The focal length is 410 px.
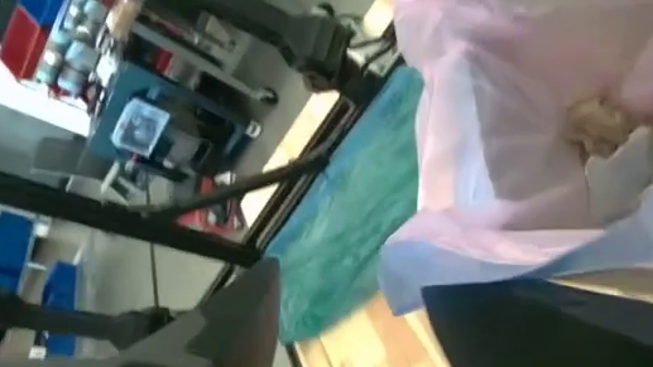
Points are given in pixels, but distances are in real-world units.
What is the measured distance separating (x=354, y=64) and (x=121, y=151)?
2.209m

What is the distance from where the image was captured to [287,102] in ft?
8.166

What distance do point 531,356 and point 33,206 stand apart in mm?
642

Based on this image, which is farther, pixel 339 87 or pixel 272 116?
pixel 272 116

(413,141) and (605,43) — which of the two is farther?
(413,141)

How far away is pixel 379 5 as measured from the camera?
75.2 cm

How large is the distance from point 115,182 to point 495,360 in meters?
3.024

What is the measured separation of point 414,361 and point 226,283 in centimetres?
47.2

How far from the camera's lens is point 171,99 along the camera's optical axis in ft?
8.166

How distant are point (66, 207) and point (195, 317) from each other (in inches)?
23.46

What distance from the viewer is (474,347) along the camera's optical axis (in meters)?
0.075

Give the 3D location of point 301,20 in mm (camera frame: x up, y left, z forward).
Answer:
(221, 35, 562)

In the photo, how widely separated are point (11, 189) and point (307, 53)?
433 mm

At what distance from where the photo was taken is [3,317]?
568 mm

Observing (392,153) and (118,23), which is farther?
(118,23)

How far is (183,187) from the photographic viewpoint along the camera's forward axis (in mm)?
2436

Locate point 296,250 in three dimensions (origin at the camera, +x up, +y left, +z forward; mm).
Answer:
(-112, 51, 679)

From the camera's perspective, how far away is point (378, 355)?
1.643ft

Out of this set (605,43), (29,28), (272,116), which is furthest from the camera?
(29,28)

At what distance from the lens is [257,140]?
8.616 ft

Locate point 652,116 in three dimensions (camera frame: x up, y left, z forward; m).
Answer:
(0.042, -0.205, 0.263)

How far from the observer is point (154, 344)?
0.062 meters

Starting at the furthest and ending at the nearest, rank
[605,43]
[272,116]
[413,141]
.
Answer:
[272,116] > [413,141] > [605,43]
